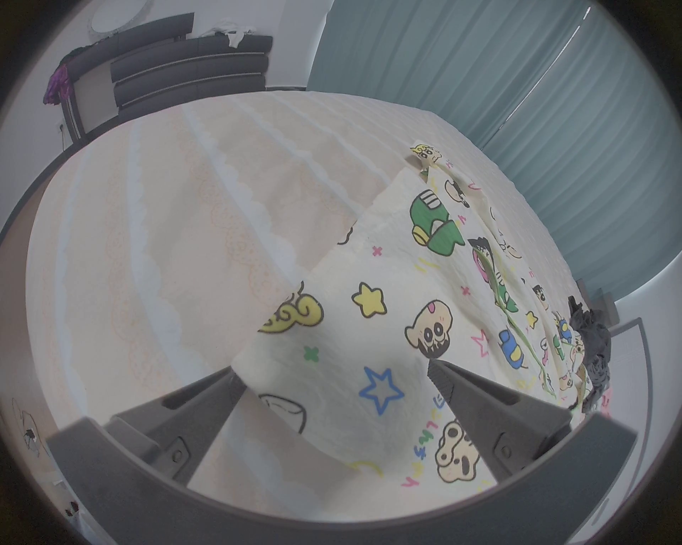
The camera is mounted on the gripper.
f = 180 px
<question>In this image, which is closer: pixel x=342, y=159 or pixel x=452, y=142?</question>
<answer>Pixel x=342, y=159.</answer>
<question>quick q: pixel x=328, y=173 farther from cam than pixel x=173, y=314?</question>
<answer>Yes.</answer>
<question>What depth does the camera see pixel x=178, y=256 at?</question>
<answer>8.6 centimetres.</answer>
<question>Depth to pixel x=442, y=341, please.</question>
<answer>11.0 centimetres.</answer>
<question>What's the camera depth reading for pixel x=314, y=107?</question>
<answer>25.3 centimetres.</answer>
